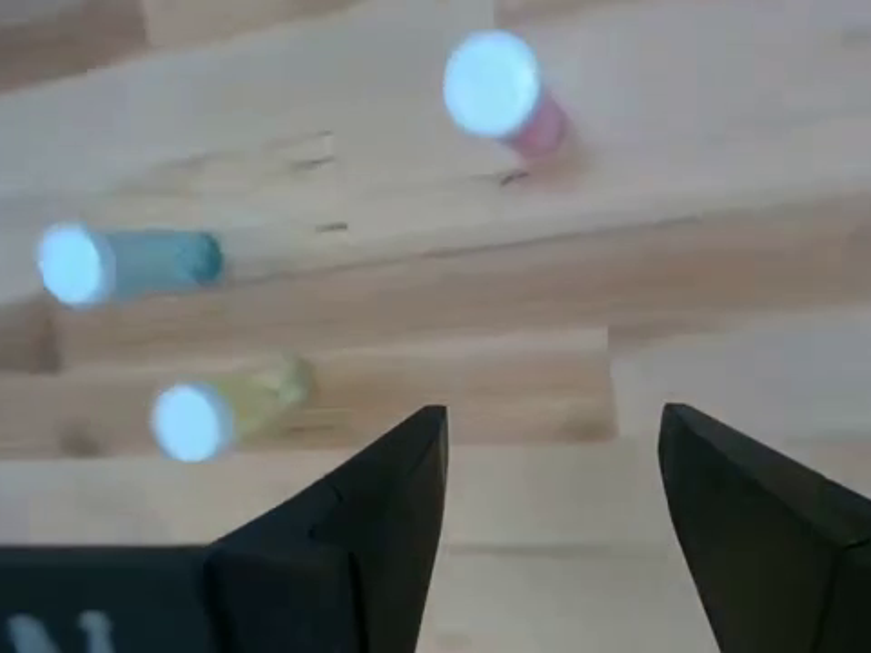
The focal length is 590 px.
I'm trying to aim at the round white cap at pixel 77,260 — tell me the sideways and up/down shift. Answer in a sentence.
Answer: The in-plane displacement between the gripper axis and the round white cap at pixel 77,260 amounts to 0.152 meters left and 0.010 meters up.
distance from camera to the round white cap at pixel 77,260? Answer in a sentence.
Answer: In this image, the depth of the round white cap at pixel 77,260 is roughly 0.194 meters.
